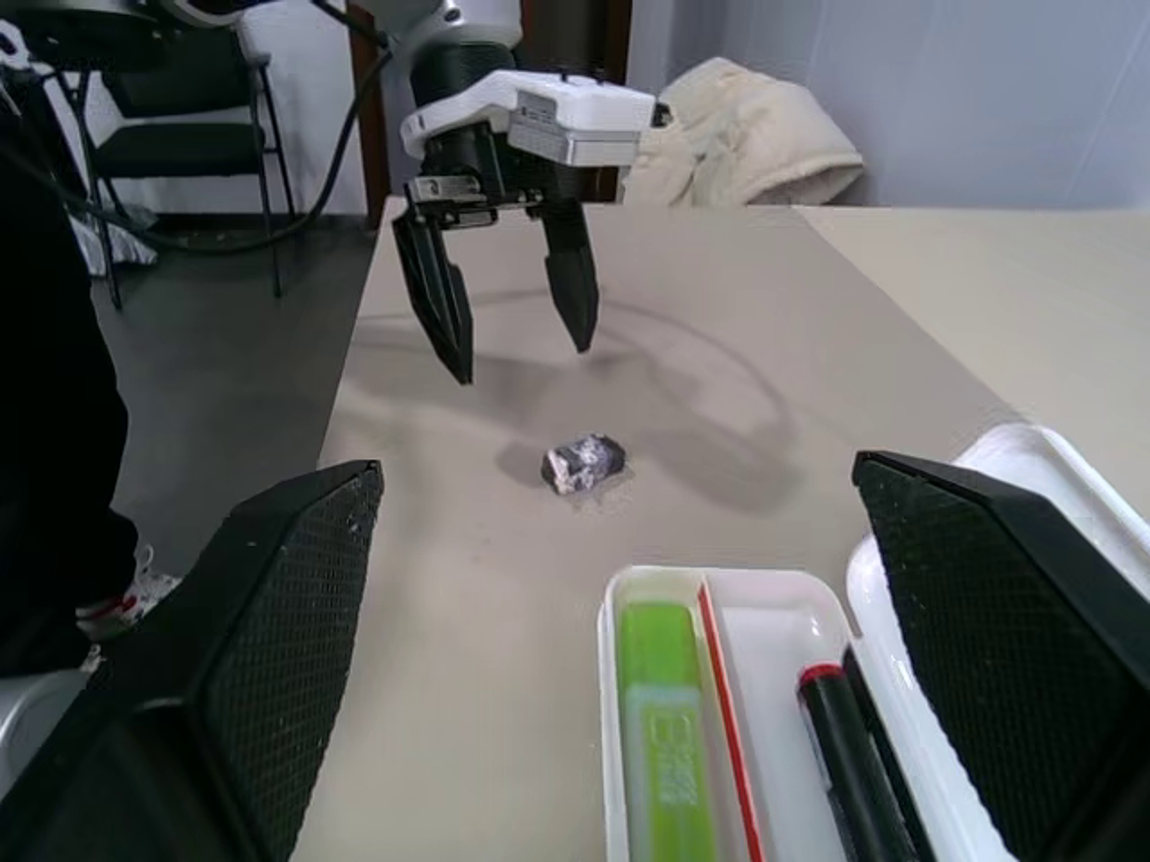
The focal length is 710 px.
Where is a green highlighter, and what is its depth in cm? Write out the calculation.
Position in the image: (660, 690)
Endpoints: (622, 736), (700, 729)
Apparent size = sqrt((700 - 622)^2 + (736 - 729)^2) = 78 px
Actual size: about 2.5 cm
Distance = focal length * actual size / apparent size = 710 * 2.5 / 78 = 22.8 cm
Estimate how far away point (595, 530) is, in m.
0.314
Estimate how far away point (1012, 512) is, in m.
0.072
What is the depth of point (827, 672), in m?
0.236
